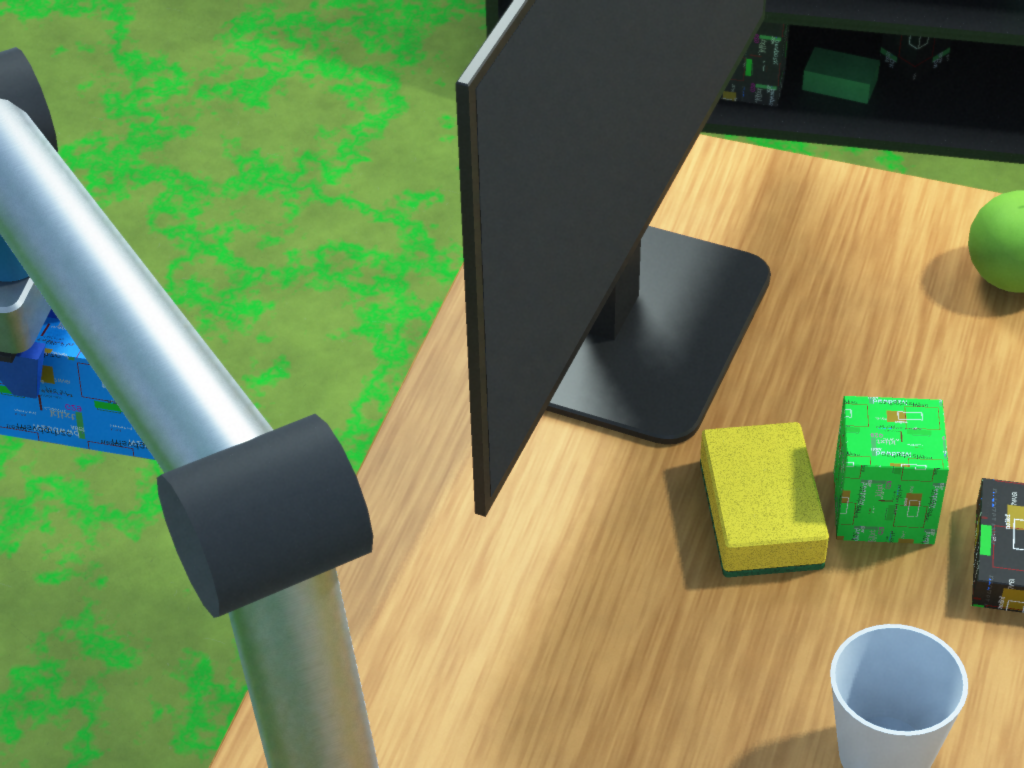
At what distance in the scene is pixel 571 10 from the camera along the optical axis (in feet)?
4.399

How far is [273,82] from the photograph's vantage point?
298.6cm

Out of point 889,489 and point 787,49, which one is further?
point 787,49

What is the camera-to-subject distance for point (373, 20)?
3079 mm

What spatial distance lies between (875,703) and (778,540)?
5.47 inches

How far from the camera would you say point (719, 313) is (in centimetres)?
172.7

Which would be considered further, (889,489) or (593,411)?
(593,411)

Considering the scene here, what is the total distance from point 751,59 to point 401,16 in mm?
530

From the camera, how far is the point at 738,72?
2880 mm

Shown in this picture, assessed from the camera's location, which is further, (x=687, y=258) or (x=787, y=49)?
(x=787, y=49)

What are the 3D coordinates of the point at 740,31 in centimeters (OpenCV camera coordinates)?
(18.6, -28.7, 177.7)

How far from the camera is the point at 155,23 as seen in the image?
308.3cm

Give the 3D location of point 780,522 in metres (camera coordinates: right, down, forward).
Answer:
(0.190, 0.098, 1.543)

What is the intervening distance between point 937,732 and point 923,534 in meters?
0.229

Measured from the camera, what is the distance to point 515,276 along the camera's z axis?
1383mm

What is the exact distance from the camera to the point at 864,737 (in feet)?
4.523

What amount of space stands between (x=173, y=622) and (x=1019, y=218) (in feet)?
3.503
